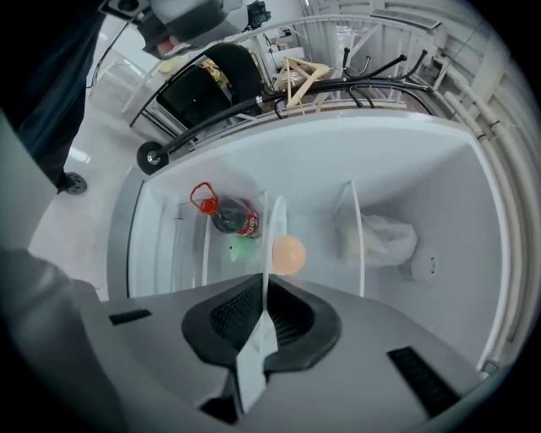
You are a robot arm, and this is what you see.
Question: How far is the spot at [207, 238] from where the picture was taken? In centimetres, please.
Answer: 33.0 centimetres

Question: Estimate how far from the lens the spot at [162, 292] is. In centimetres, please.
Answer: 29.4 centimetres

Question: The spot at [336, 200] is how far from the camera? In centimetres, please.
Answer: 36.7 centimetres

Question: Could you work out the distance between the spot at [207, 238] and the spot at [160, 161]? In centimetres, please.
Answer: 106.2 centimetres

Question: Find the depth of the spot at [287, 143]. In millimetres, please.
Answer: 169 millimetres

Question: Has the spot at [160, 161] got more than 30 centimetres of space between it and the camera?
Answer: yes

